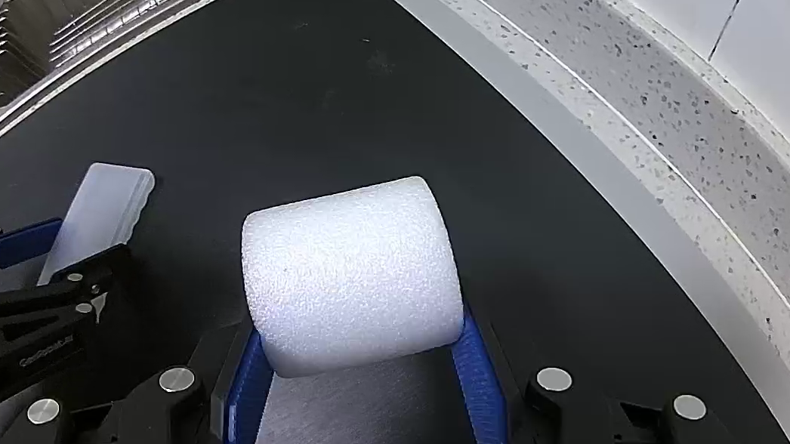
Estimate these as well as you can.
[request] Please work out how wide the white foam roll is. Report lengths in centimetres. Return JSON.
[reply] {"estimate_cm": 5}
[request] Along the viewing direction, how far away is the white foam roll? Report lengths in centimetres. Return JSON.
[reply] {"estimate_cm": 10}
